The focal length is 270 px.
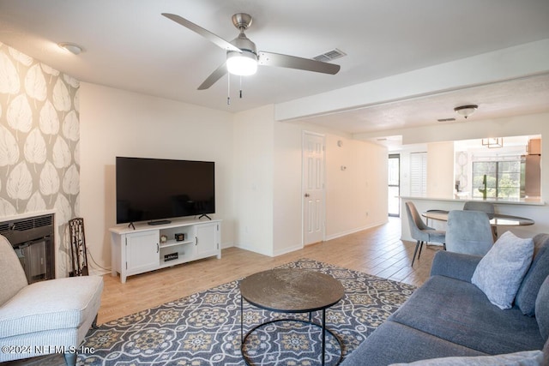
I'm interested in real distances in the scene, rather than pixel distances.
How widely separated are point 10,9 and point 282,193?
3.73 m

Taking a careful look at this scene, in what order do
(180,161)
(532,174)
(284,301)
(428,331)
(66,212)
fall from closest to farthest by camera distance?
(428,331) < (284,301) < (66,212) < (180,161) < (532,174)

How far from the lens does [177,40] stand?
242cm

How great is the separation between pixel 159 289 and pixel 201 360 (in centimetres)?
153

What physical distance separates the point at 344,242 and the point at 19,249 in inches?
194

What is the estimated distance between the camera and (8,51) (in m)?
2.54

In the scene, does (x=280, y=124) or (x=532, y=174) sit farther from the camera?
(x=532, y=174)

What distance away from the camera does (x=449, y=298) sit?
6.12 feet

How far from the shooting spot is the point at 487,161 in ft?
24.4

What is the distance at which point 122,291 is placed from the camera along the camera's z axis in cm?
317

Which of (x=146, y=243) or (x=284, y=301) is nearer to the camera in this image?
(x=284, y=301)

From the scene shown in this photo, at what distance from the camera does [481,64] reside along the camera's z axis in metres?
2.69

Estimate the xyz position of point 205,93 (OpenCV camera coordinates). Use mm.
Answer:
(-1007, -1301, 3986)

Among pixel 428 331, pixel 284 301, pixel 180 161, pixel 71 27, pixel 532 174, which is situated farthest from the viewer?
pixel 532 174

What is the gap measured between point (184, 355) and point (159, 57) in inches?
106

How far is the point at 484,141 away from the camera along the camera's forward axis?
6441 mm

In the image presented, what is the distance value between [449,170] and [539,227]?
201 centimetres

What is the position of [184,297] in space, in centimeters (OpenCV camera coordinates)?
(-99, 124, 298)

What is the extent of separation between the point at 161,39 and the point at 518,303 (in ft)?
10.8

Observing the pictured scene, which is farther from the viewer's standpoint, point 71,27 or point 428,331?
point 71,27

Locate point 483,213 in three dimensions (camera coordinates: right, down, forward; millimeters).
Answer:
(2527, 374, 3307)

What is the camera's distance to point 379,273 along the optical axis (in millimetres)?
3732

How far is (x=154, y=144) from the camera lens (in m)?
4.14
